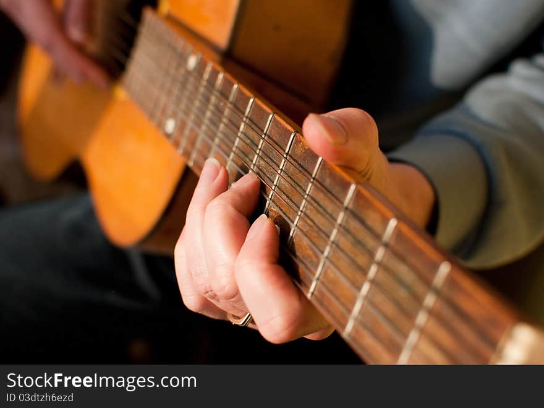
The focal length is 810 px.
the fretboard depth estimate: 56 cm
